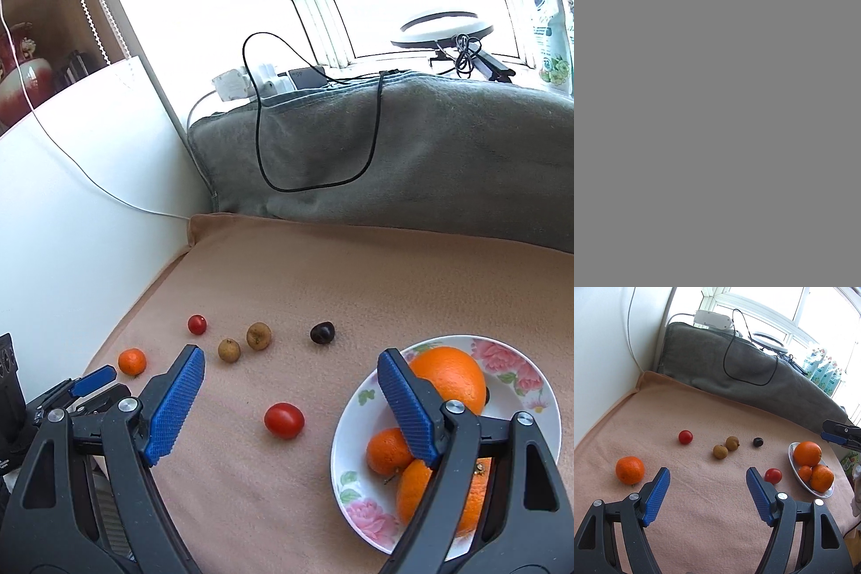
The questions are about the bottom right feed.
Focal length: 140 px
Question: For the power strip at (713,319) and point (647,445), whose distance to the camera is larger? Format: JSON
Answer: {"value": "power strip at (713,319)"}

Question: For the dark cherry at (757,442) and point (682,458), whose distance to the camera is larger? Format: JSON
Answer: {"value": "dark cherry at (757,442)"}

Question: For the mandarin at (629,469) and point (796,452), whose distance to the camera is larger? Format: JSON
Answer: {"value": "point (796,452)"}

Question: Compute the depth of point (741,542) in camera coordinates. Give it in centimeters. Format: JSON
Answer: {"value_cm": 13.2}

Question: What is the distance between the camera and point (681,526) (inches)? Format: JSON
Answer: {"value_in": 5.1}

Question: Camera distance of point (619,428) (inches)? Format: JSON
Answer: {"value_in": 8.1}

